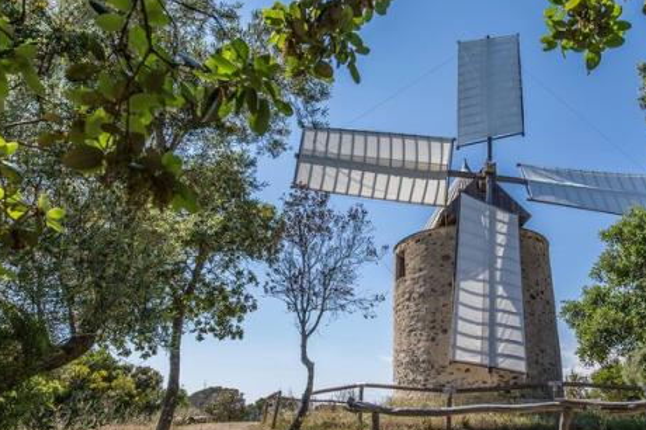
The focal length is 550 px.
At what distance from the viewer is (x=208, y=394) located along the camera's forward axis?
19.1 m

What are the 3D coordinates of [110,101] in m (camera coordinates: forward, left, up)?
(1.07, 0.40, 0.21)

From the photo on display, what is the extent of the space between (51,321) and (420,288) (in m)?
11.0

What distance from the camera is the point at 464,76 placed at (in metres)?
19.7

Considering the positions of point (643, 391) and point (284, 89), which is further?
point (643, 391)

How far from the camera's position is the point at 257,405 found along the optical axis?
1624 centimetres

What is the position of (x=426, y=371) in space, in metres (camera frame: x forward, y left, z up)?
(14.19, -2.73, -4.10)

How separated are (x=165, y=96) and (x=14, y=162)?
479 centimetres

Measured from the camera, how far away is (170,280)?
706cm

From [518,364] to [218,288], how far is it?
7.83m

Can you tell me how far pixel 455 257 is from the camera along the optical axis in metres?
14.5

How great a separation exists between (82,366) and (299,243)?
4253 millimetres

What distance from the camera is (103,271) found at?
218 inches

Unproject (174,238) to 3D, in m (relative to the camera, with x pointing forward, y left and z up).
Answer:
(7.30, 1.91, -0.30)

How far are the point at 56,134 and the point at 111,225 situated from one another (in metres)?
4.99

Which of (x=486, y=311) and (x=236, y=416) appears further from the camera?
(x=236, y=416)

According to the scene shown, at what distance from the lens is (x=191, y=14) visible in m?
8.35

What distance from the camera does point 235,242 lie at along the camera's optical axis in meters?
8.82

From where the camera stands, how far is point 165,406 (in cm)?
862

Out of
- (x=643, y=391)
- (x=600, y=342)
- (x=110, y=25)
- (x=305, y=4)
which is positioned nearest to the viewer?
(x=110, y=25)

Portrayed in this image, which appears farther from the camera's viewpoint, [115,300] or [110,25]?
[115,300]

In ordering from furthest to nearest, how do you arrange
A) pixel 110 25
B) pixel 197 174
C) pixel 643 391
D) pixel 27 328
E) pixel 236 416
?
pixel 236 416 → pixel 643 391 → pixel 197 174 → pixel 27 328 → pixel 110 25

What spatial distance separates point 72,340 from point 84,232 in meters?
1.04
